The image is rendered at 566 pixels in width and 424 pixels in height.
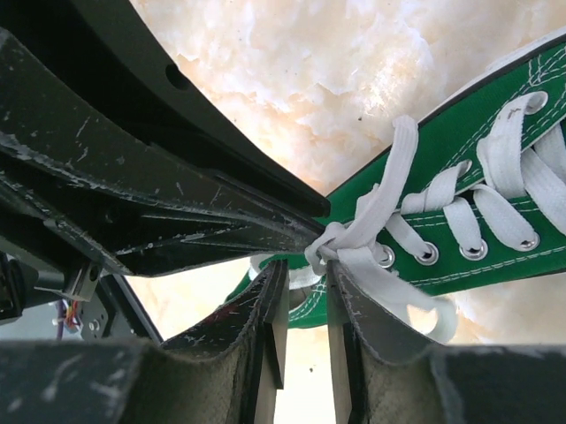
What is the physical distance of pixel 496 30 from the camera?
168mm

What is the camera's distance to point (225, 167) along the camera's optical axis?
13.8 centimetres

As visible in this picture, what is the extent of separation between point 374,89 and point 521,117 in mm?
104

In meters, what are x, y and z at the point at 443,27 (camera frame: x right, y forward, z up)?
(0.080, 0.184, 0.092)

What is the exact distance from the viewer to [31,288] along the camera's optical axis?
45.9 cm

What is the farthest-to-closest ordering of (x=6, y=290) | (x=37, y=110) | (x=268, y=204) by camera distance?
(x=6, y=290) > (x=268, y=204) > (x=37, y=110)

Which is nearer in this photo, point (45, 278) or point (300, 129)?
point (45, 278)

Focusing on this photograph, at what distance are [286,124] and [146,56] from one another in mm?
149

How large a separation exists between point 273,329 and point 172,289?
11.50 inches

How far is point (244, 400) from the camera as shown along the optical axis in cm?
7.0

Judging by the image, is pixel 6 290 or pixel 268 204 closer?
pixel 268 204

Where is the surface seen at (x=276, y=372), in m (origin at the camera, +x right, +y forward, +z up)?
(-0.002, 0.120, -0.051)

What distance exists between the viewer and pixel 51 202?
10.9 centimetres

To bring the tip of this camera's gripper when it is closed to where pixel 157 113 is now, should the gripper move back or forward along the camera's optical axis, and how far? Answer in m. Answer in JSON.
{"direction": "back", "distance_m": 0.025}

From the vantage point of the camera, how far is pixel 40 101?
89mm

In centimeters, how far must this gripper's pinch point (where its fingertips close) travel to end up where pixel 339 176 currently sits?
10.1

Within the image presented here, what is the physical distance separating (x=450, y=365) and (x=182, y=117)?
0.364 feet

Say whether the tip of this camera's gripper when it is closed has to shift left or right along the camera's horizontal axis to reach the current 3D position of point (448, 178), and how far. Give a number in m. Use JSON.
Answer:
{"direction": "right", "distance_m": 0.053}

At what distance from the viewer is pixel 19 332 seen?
60.4 cm

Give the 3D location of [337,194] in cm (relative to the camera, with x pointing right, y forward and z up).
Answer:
(2.9, 20.0, 0.9)

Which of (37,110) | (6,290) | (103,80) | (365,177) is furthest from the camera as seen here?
(6,290)

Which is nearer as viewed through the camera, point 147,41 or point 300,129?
point 147,41

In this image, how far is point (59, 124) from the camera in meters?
0.093

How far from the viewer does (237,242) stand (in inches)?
6.00

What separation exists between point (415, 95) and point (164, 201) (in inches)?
5.74

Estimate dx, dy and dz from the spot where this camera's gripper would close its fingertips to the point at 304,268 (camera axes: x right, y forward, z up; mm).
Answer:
(2, 29, -5)

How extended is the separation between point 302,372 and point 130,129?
0.217 metres
